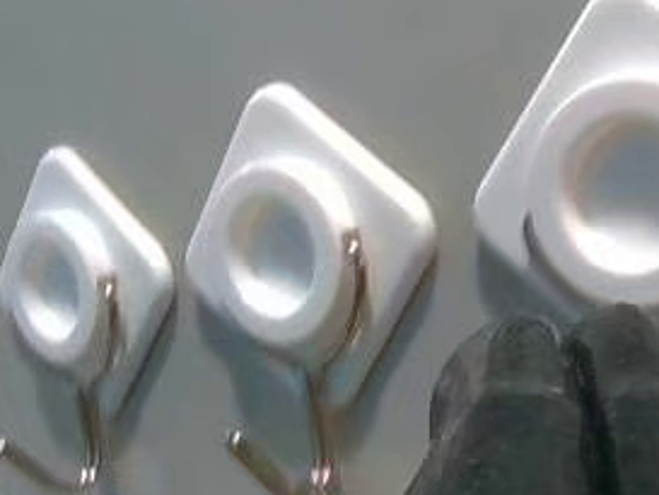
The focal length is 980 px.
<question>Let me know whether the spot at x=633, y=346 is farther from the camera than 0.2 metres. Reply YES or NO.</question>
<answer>NO.</answer>
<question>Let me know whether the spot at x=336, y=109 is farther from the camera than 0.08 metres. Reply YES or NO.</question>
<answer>YES.</answer>
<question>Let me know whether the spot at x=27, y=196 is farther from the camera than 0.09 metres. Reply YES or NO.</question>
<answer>YES.</answer>
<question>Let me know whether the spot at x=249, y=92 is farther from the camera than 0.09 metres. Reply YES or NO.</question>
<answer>YES.</answer>
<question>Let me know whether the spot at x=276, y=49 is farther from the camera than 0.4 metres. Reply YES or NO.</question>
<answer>NO.</answer>
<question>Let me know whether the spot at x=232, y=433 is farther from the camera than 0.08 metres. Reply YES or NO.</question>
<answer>YES.</answer>
